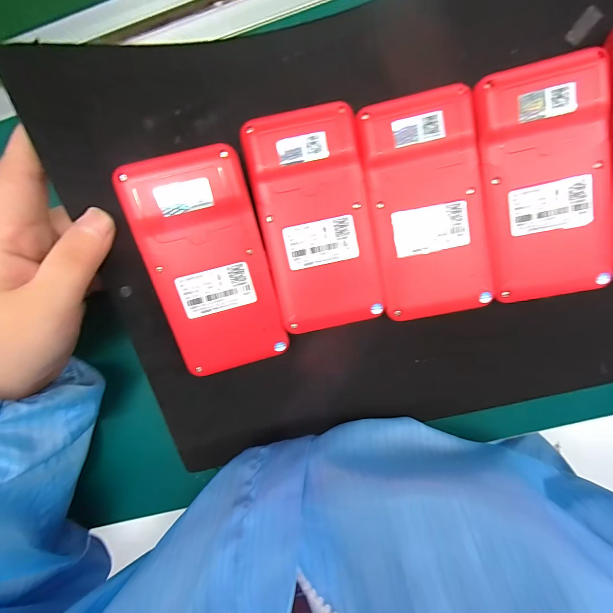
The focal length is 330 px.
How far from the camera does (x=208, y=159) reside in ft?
0.53

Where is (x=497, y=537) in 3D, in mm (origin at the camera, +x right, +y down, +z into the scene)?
(76, 92, 130)

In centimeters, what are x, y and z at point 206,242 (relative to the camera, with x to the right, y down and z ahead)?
(-5.3, -3.4, 17.2)

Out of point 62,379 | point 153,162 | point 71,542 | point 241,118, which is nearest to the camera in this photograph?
point 153,162

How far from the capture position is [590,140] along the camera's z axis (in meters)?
0.16

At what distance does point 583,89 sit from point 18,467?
350 millimetres

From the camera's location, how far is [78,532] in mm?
247

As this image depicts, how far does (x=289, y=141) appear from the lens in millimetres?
172

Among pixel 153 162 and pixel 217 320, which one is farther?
pixel 217 320

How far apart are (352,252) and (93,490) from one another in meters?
0.26

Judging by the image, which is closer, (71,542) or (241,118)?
(241,118)

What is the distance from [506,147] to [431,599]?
0.680 ft

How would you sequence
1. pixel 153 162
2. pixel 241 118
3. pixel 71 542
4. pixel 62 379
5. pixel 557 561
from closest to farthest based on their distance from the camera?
pixel 557 561 < pixel 153 162 < pixel 241 118 < pixel 62 379 < pixel 71 542

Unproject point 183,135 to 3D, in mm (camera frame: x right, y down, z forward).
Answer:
(-67, -94, 179)

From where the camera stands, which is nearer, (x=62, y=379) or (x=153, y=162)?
(x=153, y=162)

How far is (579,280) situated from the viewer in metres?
0.18

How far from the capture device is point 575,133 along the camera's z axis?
6.45 inches

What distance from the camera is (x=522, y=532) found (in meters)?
0.13

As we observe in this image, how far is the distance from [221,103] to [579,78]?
0.589ft

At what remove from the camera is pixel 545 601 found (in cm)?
11.5

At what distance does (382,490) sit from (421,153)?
169 millimetres

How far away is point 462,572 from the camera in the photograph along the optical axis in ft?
0.42

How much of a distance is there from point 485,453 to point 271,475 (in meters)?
0.12
